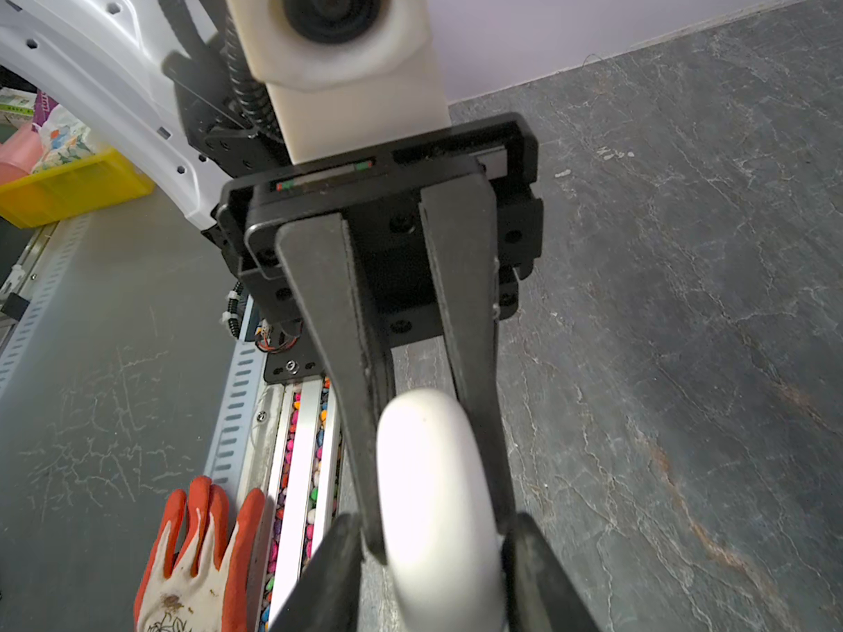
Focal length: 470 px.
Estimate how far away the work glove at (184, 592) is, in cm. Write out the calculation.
Actual size ≈ 8.5 cm
Edges: (140, 586), (256, 603)
Size in pixels = √((256 - 140)² + (603 - 586)²) = 117 px
Distance = focal length × actual size / size in pixels = 470 × 8.5 / 117 = 34.1 cm
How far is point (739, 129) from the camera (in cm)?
45.8
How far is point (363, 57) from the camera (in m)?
0.094
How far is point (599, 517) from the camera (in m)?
0.318
